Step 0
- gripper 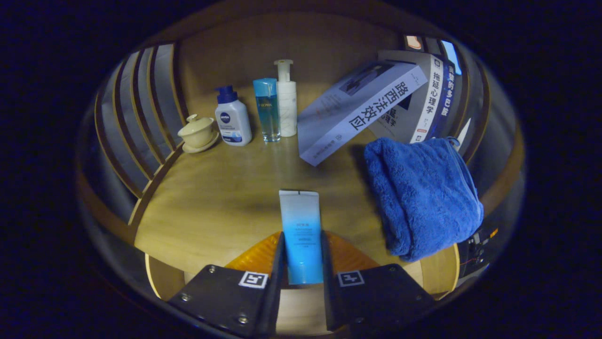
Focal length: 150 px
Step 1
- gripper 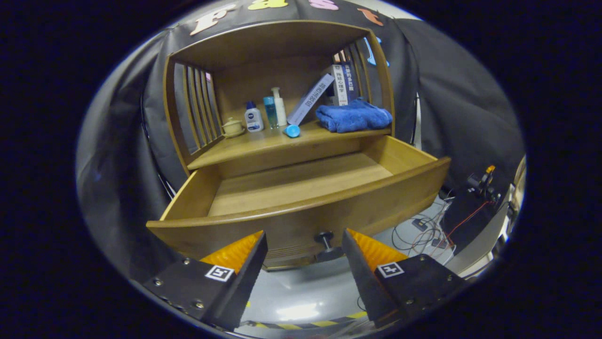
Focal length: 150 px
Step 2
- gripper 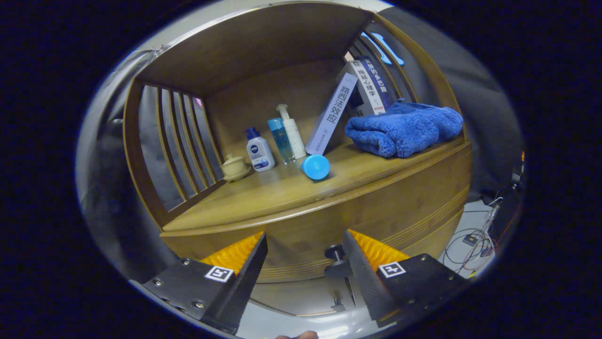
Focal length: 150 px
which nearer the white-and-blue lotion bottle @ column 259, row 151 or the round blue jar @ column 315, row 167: The round blue jar.
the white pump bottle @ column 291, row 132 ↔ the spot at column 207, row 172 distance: 29 centimetres.
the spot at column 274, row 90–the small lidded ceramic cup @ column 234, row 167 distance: 33 centimetres.
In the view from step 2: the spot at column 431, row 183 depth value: 14 centimetres.
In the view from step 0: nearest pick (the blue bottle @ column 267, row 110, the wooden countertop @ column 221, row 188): The wooden countertop.
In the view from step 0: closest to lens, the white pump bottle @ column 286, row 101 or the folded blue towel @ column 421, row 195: The folded blue towel.
